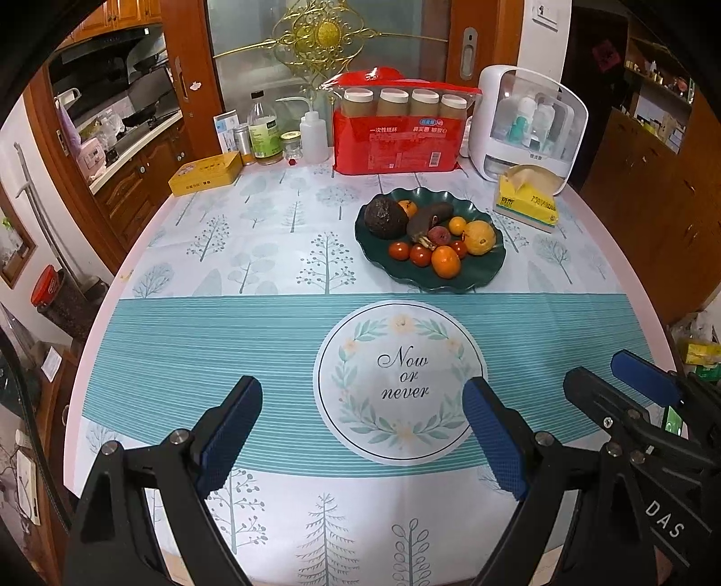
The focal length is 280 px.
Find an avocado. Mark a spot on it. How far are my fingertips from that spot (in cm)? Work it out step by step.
Where the fingertips would meet: at (358, 377), depth ≈ 13.1 cm
Avocado: at (384, 216), depth ≈ 38.2 cm
Ahead = object depth − fingertip depth = 38.2 − 13.1 = 25.1 cm
Right of the fingertips ≈ 3.6 cm
Down from the fingertips ≈ -16.2 cm
Total distance = √(ahead² + right² + down²) = √(25.1² + 3.6² + (-16.2)²) = 30.1 cm
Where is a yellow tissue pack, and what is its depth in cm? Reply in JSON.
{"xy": [522, 198], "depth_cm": 43.3}
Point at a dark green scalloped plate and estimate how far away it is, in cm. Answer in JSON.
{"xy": [479, 271], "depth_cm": 37.3}
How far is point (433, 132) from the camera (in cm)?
46.9
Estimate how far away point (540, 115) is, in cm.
43.0
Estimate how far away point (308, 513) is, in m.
0.215
